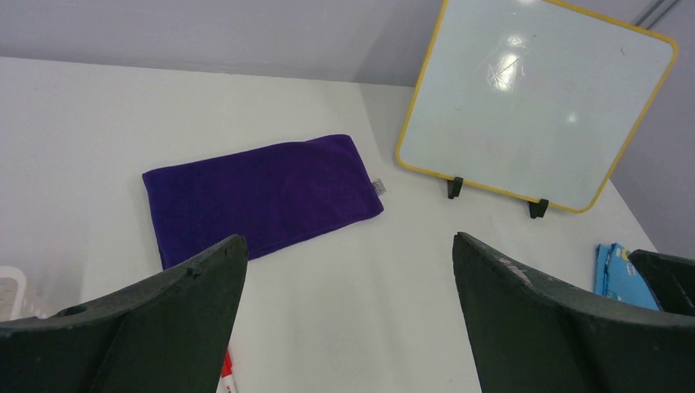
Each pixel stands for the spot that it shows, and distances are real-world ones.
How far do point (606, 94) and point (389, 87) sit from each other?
352 mm

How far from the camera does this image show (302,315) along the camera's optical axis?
0.415m

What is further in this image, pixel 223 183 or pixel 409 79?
pixel 409 79

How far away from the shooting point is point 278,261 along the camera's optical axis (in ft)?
1.451

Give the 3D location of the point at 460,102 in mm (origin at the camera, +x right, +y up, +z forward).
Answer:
(157, 140, 518)

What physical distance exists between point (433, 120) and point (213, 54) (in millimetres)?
372

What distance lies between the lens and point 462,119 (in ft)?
1.728

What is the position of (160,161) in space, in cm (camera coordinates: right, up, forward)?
(-26.0, 4.9, 47.3)

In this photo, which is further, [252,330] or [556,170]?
[556,170]

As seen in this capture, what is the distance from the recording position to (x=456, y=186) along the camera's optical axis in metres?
0.553

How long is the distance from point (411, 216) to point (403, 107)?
9.28 inches

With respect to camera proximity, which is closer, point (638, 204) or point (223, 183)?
point (223, 183)

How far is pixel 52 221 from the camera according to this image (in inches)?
15.79

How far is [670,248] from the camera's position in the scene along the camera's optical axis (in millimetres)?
676

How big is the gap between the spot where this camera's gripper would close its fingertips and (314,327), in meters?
0.298

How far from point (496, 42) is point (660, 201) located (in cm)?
50.4

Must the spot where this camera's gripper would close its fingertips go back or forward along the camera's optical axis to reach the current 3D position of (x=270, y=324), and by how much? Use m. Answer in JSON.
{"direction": "forward", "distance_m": 0.252}

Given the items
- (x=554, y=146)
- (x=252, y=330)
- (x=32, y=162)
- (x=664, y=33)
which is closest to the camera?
(x=252, y=330)

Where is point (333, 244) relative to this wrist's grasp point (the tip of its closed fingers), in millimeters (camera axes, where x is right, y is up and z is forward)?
(-25, -44, 325)

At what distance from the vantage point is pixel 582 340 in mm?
63

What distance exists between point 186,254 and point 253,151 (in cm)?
17.1

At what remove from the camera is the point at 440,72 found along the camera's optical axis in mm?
502

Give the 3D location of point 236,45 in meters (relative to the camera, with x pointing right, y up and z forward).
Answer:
(-0.189, 0.247, 0.570)

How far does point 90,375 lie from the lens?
0.062 meters

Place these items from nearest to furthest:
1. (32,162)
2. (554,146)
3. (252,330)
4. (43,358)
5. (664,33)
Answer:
(43,358)
(252,330)
(32,162)
(554,146)
(664,33)

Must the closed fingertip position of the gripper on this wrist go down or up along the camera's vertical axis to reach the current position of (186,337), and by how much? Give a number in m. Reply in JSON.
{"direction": "down", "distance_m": 0.019}

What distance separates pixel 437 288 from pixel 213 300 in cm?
40.9
